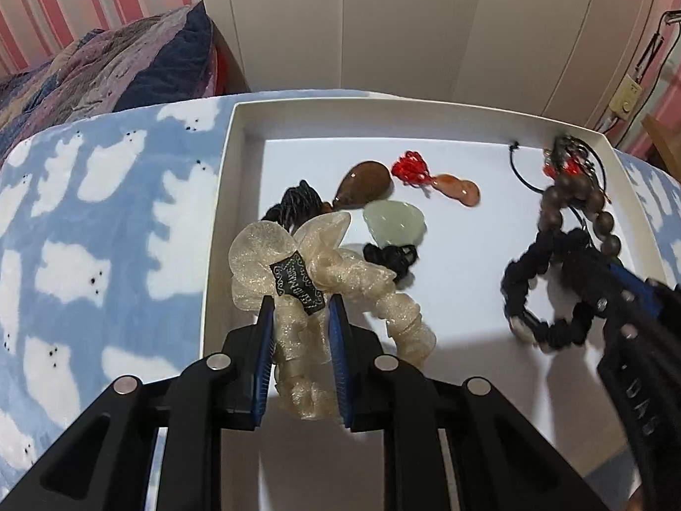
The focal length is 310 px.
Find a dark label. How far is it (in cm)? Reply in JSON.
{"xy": [291, 277], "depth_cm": 12.0}
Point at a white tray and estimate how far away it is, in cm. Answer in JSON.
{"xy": [302, 487], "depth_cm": 10.7}
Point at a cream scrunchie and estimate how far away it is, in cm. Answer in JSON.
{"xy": [335, 270], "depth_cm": 11.5}
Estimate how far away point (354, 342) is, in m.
0.085
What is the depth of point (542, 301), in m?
0.142
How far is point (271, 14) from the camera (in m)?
0.723
